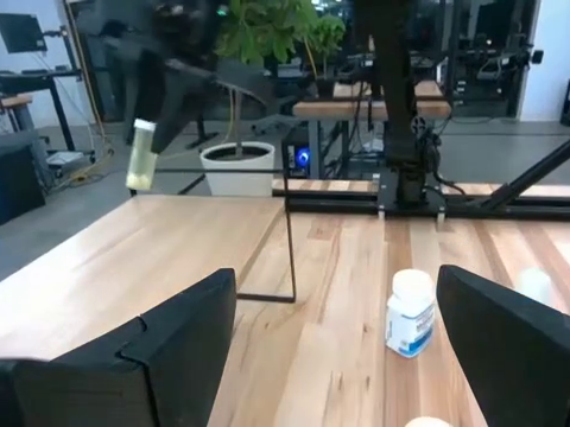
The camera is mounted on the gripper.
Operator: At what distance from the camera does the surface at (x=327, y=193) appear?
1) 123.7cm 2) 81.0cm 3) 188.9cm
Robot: 2) 81.0cm
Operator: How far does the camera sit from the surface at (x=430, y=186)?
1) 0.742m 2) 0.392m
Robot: 1) 0.742m
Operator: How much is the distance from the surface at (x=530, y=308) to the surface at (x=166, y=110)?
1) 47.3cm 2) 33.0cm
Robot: 2) 33.0cm
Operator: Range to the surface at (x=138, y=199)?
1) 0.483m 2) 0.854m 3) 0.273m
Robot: 1) 0.483m
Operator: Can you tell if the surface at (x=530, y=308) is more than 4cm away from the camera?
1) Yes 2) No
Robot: 1) Yes
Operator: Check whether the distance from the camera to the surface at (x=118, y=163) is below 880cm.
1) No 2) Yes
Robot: 2) Yes
